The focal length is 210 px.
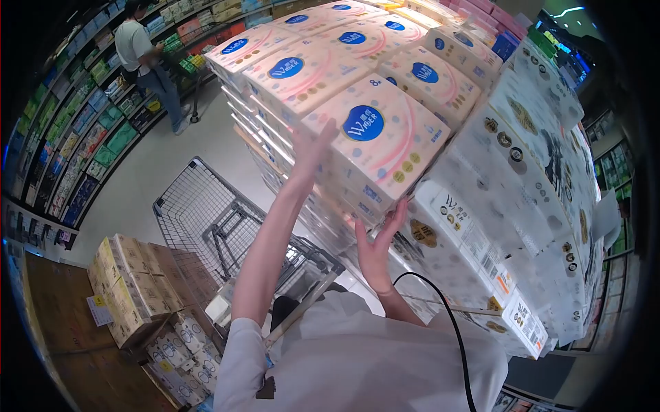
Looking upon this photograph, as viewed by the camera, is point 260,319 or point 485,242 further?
point 485,242

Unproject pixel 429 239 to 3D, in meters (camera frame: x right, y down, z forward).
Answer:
(0.218, 0.065, 0.401)

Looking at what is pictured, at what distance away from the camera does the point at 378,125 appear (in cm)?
39.2

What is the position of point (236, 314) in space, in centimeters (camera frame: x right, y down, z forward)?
(-14.8, 17.7, 29.6)

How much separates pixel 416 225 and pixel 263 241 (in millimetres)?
305

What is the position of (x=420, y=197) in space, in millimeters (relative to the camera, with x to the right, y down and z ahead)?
(176, -19, 367)

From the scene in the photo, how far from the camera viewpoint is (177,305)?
2.479 ft

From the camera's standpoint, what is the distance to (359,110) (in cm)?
40.1

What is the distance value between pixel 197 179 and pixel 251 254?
34.43 inches

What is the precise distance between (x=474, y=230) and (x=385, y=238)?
19.6 centimetres

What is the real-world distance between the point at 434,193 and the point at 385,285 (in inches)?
8.11

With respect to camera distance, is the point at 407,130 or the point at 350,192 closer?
the point at 407,130

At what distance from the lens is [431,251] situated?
1.369 ft

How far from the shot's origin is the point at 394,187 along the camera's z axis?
360mm

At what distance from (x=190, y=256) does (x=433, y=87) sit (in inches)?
44.64

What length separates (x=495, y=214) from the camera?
313 millimetres

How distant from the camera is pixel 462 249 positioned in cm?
34.1

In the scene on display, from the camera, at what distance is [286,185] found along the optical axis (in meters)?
0.34

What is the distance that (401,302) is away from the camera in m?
0.40

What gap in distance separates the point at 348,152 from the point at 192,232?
104.8cm
